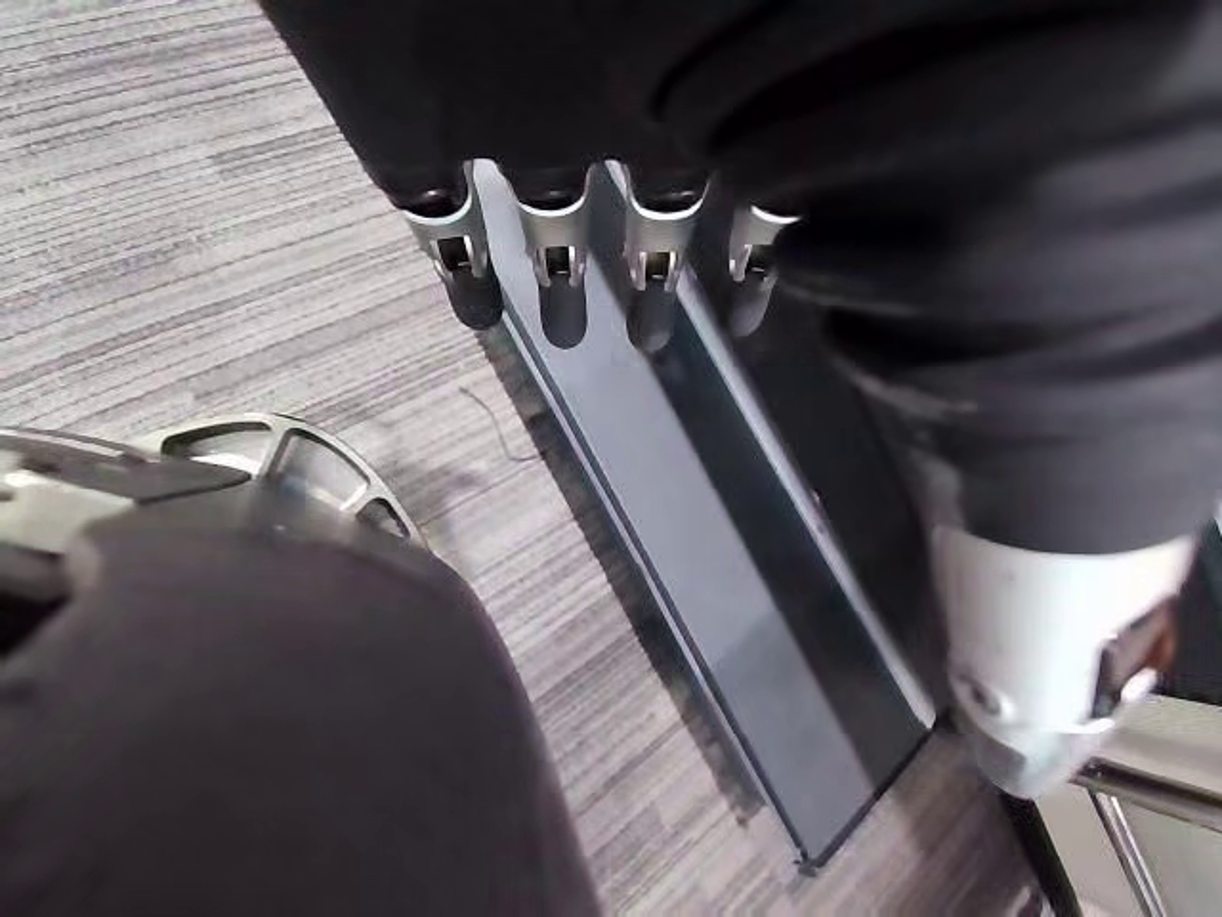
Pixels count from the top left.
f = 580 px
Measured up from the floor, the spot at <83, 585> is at 453 mm.
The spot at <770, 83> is 581 mm above the floor.
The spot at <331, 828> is 497 mm above the floor.
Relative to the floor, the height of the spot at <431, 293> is 0 mm.
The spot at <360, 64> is 551 mm above the floor.
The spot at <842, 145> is 584 mm above the floor.
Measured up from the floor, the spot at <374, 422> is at 0 mm.
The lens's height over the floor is 623 mm.
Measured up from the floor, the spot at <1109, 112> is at 601 mm.
